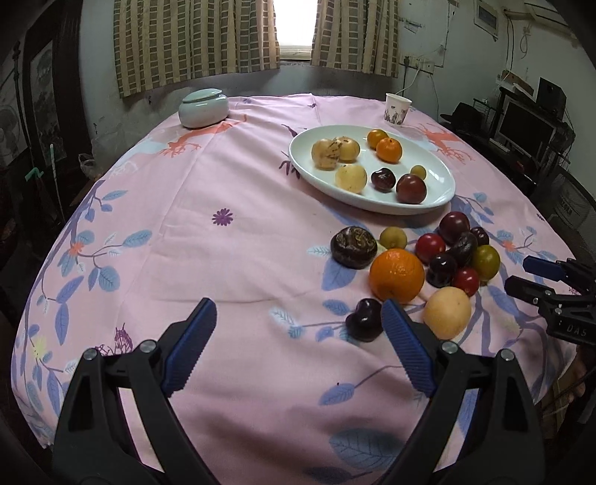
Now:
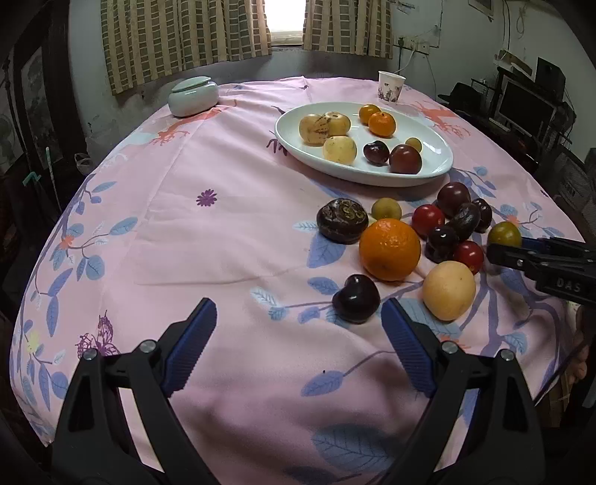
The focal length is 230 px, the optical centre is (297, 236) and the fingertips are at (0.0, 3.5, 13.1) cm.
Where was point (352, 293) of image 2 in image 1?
[364, 316]
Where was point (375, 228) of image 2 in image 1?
[386, 258]
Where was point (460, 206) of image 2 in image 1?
[460, 235]
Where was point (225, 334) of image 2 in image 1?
[246, 350]
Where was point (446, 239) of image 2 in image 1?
[446, 266]
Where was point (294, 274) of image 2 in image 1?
[311, 296]
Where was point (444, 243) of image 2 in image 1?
[444, 270]
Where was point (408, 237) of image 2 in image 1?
[414, 266]
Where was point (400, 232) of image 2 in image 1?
[407, 262]
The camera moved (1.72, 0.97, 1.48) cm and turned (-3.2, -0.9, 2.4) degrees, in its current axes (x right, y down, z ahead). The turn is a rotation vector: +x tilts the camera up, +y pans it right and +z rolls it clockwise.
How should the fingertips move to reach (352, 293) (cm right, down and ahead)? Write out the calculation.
Same point in image 1: (364, 316)
Lens distortion: too large to triangulate
Estimated depth ≈ 14.0 cm
Right of the camera ≈ 3.5 cm
Down from the camera ≈ 3.6 cm
Offset = (right, down, depth) - fingertips = (3.5, 3.6, 14.0) - (0.0, 3.5, 13.1) = (3.5, 0.1, 0.9) cm
Between the fingers? maybe
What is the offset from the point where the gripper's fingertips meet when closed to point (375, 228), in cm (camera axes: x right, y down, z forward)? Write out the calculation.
Same point in image 1: (386, 258)
Lens distortion: too large to triangulate
Estimated depth ≈ 15.2 cm
Right of the camera ≈ 5.4 cm
Down from the camera ≈ -0.5 cm
Offset = (right, down, depth) - fingertips = (5.4, -0.5, 15.2) - (0.0, 3.5, 13.1) = (5.4, -4.0, 2.1) cm
Between the fingers? no
